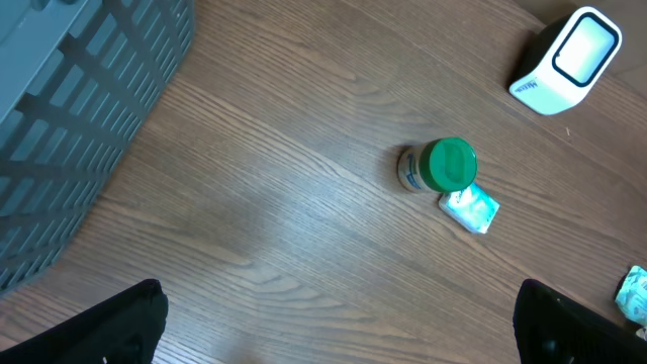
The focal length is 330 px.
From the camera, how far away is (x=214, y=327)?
394 millimetres

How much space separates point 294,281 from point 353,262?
81 millimetres

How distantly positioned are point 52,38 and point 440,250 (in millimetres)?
462

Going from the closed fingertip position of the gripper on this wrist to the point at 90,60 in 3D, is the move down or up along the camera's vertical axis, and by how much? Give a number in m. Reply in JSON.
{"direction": "up", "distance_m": 0.106}

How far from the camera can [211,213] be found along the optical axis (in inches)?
15.72

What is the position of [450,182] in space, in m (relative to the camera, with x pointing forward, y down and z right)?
(0.383, -0.001, 0.146)

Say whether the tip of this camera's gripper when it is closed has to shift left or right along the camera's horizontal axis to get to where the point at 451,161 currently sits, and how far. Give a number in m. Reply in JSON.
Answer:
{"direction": "right", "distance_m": 0.149}

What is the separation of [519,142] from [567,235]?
6.81 inches

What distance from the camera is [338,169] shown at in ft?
1.441

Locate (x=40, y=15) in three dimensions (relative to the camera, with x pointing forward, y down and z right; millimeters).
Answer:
(155, -80, -136)

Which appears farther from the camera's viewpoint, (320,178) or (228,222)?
(320,178)

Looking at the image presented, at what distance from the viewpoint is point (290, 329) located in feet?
1.363

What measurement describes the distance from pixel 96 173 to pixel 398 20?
425mm

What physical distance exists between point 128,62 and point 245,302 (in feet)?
0.957

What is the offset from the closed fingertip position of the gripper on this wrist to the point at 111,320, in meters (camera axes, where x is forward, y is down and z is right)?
(-0.022, -0.003, -0.047)

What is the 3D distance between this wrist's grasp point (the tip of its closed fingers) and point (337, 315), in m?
0.364

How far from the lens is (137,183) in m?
0.381

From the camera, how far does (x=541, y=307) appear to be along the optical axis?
0.242 ft

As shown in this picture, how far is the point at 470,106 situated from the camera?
19.38 inches

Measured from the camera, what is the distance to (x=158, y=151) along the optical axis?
1.273ft

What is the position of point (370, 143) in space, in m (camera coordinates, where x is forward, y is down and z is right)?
(0.452, -0.055, 0.062)

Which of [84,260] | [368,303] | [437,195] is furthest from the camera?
[437,195]

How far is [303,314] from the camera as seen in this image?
0.420 meters

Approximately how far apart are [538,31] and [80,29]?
24.38 inches

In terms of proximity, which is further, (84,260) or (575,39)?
(575,39)

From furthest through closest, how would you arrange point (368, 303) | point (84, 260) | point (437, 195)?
1. point (437, 195)
2. point (368, 303)
3. point (84, 260)

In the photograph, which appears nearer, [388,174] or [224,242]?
[224,242]
